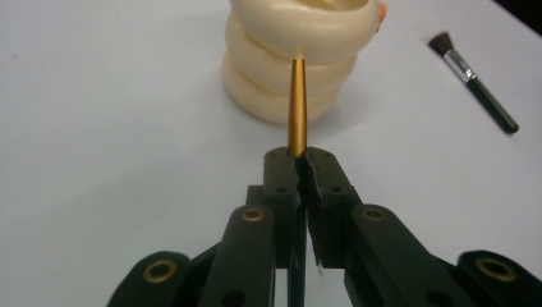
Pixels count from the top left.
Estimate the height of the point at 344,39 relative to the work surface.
Relative to the work surface, the height of the point at 344,39 is 8.7cm.
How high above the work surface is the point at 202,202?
Measured up from the work surface, the point at 202,202 is at 0.0cm.
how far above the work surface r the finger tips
The tool tip's height over the work surface is 8.3cm.
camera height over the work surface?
The lens's height over the work surface is 18.0cm.
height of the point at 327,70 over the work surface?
Measured up from the work surface, the point at 327,70 is at 6.1cm.
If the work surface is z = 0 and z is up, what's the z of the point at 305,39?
The point at 305,39 is 8.4cm above the work surface.
